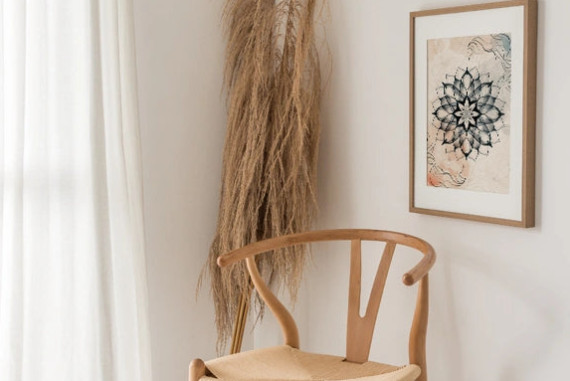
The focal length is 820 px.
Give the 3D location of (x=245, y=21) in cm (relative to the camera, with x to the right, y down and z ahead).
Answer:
(-13, -57, 276)

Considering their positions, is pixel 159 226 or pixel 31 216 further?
pixel 159 226

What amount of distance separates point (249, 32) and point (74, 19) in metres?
0.63

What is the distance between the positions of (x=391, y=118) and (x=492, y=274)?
600mm

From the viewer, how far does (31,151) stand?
92.7 inches

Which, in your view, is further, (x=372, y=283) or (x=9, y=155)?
(x=372, y=283)

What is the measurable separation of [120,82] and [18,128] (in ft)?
1.14

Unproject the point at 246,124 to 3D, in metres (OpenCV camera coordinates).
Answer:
(-0.13, -0.22, 2.72)

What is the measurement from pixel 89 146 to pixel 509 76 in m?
1.22

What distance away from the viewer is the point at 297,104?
262 cm

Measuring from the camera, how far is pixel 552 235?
219 centimetres

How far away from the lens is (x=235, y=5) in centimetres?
279

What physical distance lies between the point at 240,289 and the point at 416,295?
1.95 feet

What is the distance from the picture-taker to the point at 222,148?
295 cm

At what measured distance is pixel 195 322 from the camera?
2926 millimetres

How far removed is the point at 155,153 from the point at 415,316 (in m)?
1.05

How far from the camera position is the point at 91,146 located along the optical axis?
2417 millimetres

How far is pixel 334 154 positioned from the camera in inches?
112

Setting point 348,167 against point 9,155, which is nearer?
point 9,155

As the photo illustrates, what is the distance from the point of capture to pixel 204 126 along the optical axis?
2.88 metres

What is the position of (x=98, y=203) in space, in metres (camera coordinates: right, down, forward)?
(-0.56, 0.04, 2.45)
